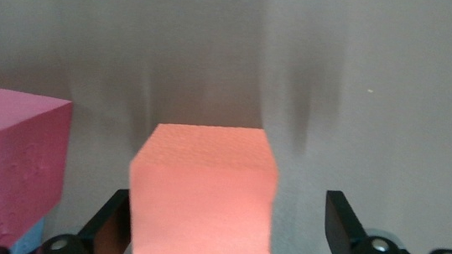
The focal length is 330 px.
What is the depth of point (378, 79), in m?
0.190
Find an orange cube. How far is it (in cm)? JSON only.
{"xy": [202, 200], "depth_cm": 12.2}
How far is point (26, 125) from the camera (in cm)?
14.2
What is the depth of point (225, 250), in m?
0.125
